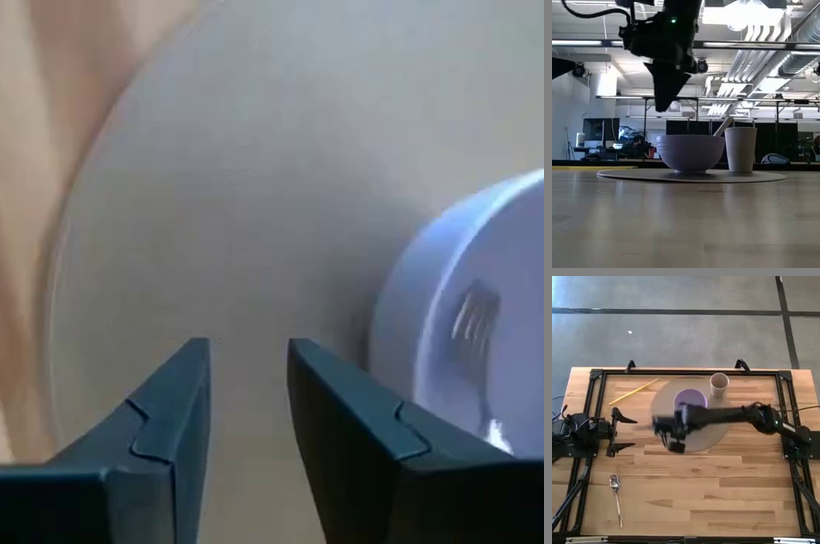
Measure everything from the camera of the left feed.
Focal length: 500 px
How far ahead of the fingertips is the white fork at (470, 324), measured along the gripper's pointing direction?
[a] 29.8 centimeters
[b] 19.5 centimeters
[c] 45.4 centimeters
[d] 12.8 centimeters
d
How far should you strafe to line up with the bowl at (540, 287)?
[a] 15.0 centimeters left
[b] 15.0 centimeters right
b
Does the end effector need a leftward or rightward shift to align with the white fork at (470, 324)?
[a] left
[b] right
b
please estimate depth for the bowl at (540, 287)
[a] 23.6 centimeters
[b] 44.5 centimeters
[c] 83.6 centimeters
a
